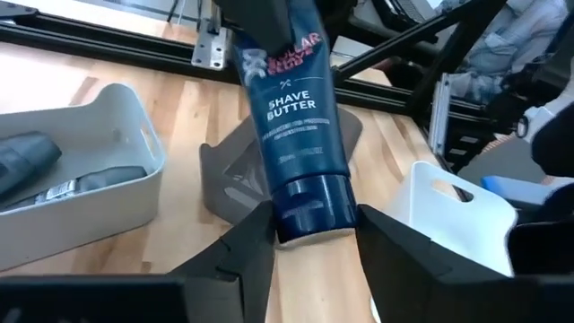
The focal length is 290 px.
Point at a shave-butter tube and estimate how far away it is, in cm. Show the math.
Position in the image: (288, 79)
Endpoints: (256, 131), (336, 112)
Apparent size = √((336 - 256)² + (131 - 112)²) = 82 px
True size ≈ 3.2 cm
Depth = focal length × true size / apparent size = 290 × 3.2 / 82 = 11.3 cm
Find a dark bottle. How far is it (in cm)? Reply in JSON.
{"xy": [99, 179], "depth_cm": 26.1}
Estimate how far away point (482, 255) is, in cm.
35.8
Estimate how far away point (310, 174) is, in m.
0.098
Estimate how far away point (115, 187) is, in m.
0.224
